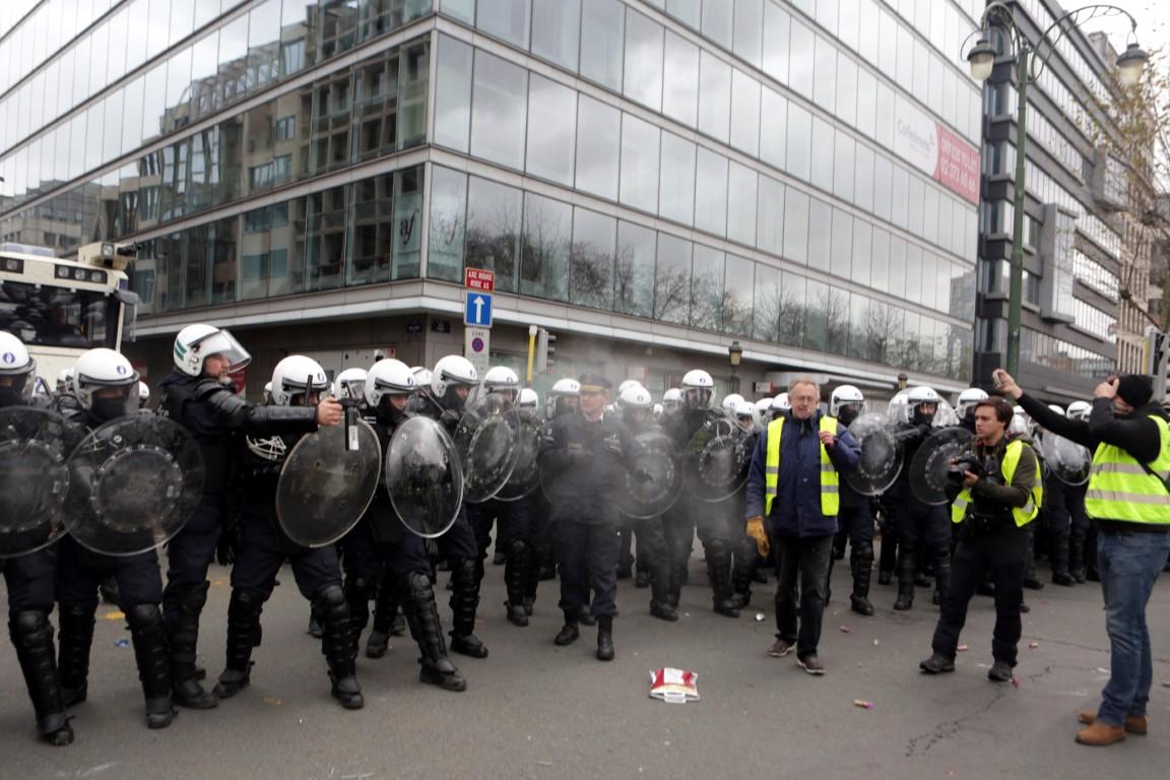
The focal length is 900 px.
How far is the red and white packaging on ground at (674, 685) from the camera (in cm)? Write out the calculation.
Edges: (648, 693), (699, 693)
Physical span ≈ 29.4 cm
Span in pixels = 699 - 648 = 51 px
Depth = focal length × physical span / span in pixels = 900 × 29.4 / 51 = 518.8 cm
